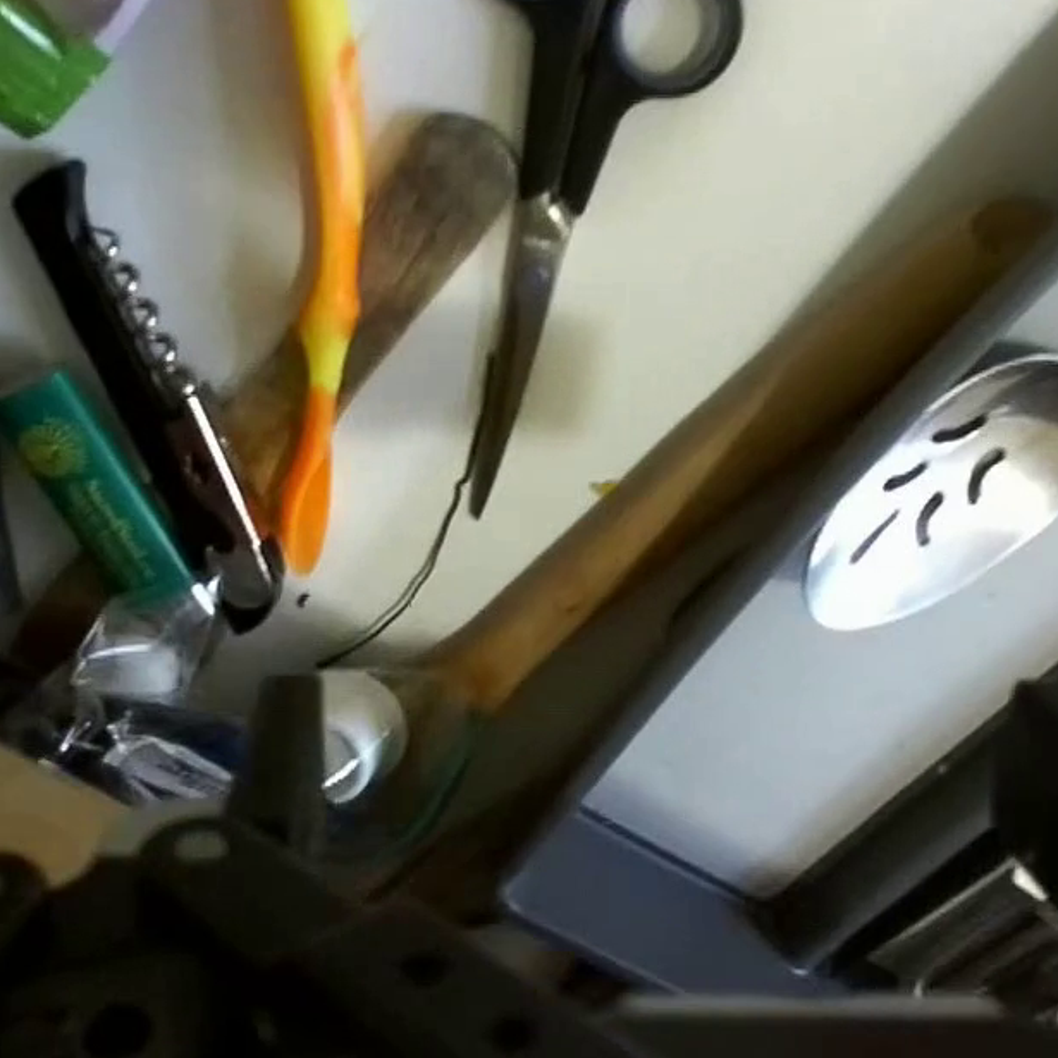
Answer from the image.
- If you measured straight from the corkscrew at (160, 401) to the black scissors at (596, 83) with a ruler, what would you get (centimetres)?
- 12.7 cm
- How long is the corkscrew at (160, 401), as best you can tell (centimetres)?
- 12.5 cm
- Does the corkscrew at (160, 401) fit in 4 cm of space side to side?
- yep
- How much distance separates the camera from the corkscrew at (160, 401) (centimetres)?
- 31.4 cm
